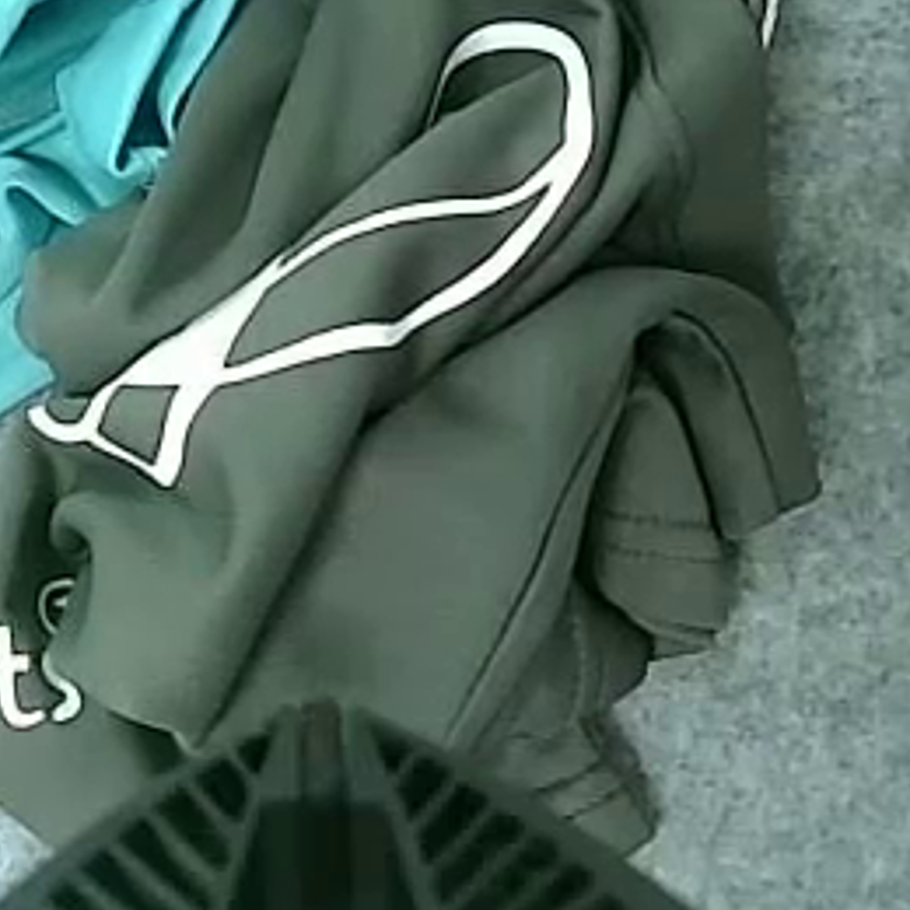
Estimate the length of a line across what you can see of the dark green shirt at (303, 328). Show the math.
Physical size ≈ 11.5 cm
Endpoints: (26, 323), (789, 337)
Size in pixels = √((789 - 26)² + (337 - 323)²) = 763 px
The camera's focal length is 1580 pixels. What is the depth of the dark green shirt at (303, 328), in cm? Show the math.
Depth = focal length · physical size / size in pixels = 1580 · 11.5 / 763 = 23.8 cm
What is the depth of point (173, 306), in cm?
22.8
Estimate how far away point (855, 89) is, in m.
0.257
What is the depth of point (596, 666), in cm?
24.2
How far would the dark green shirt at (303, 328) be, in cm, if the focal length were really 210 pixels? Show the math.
Depth = focal length · physical size / size in pixels = 210 · 11.5 / 763 = 3.2 cm
